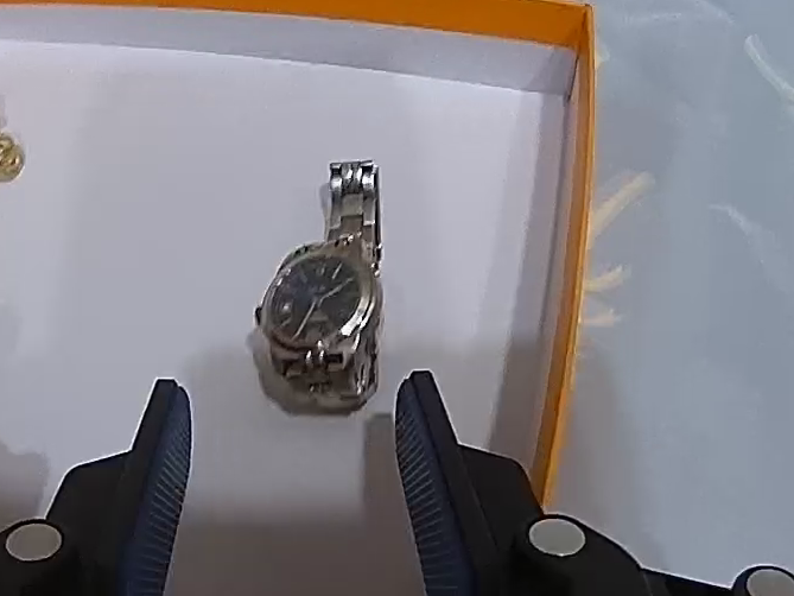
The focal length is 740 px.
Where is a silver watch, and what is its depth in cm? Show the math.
Location: (321, 315)
Edges: (272, 281), (379, 288)
Size in pixels = sqrt((379 - 272)^2 + (288 - 281)^2) = 107 px
True size: about 2.0 cm
Depth = focal length * true size / size in pixels = 740 * 2.0 / 107 = 13.8 cm
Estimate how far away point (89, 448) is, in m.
0.145
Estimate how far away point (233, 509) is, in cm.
13.3
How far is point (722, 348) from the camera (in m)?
0.138
